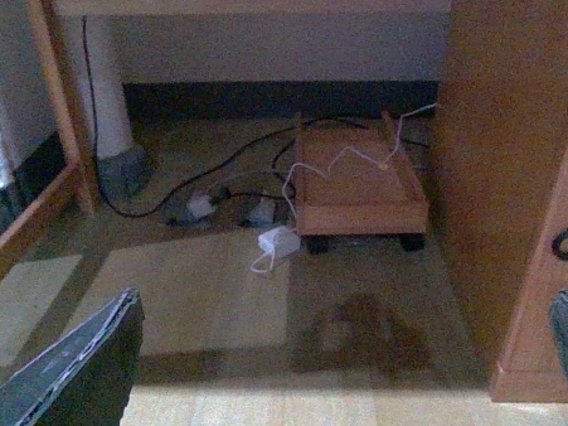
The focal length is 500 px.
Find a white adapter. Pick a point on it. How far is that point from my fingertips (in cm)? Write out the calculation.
Where the fingertips would meet: at (340, 309), depth ≈ 10.0 cm
White adapter: at (280, 241), depth ≈ 98.3 cm
Forward = object depth − fingertip depth = 98.3 − 10.0 = 88.3 cm
Right of the fingertips ≈ -4.9 cm
Down from the fingertips ≈ 6.5 cm
Total distance = √(forward² + right² + down²) = √(88.3² + (-4.9)² + 6.5²) = 88.7 cm
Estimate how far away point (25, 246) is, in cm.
95.4
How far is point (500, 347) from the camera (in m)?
0.646
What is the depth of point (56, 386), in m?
0.072
